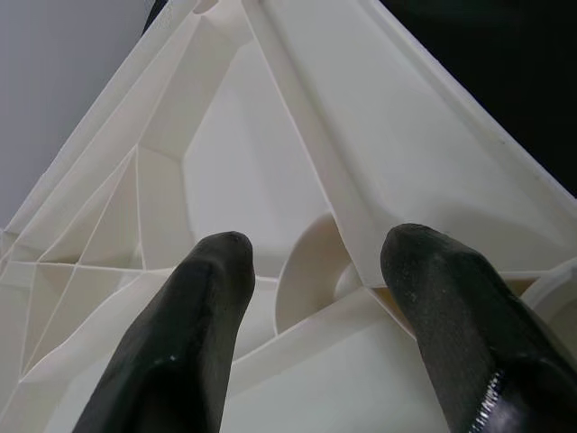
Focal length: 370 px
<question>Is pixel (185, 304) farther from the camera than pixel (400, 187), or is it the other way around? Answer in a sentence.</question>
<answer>Pixel (400, 187) is further.</answer>
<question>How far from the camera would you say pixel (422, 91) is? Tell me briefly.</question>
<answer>12.7 centimeters, roughly.</answer>
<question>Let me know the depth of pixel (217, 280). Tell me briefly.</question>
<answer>About 7.1 centimeters.</answer>
